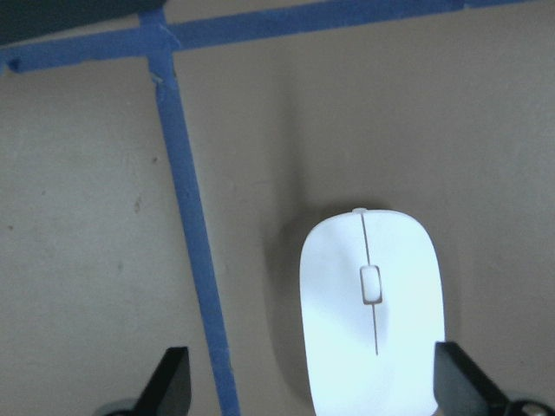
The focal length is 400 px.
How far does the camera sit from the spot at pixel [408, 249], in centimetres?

About 16.1 centimetres.

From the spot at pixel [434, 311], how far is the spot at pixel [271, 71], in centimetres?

About 11.7 centimetres.

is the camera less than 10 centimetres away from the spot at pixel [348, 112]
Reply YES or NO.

NO.

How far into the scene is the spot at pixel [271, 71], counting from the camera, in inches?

About 6.1 inches.

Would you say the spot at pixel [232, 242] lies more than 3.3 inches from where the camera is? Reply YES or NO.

YES.

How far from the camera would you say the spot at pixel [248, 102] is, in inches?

About 6.3 inches.

